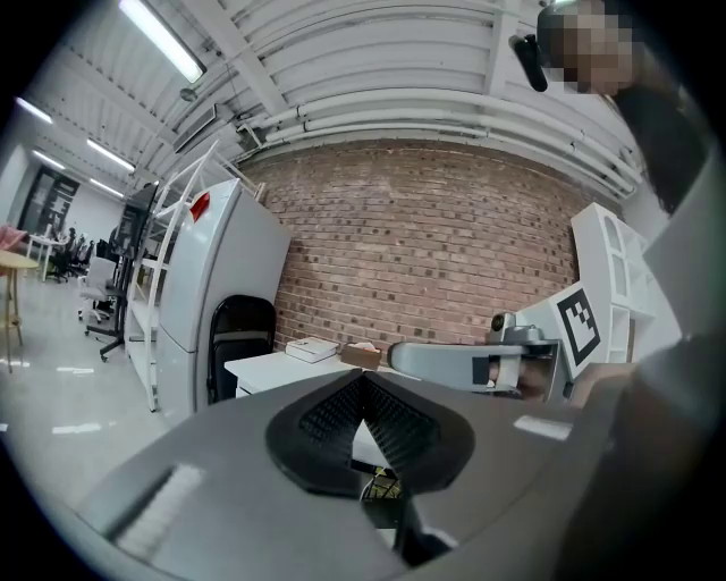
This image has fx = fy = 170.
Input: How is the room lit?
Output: Brightly, by ceiling strip lights
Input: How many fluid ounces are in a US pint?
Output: 16 fluid ounces
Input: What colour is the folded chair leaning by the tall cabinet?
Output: The folded chair is black.
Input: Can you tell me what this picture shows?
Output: A fisheye view past a dark gripper shows a bright indoor workspace with a brick wall, a refrigerator-like cabinet, a white table and office chairs in the background.
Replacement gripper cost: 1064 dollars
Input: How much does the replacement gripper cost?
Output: The replacement gripper costs 1064 dollars.
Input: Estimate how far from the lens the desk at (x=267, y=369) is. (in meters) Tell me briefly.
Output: Roughly 0.585 m from the viewpoint.
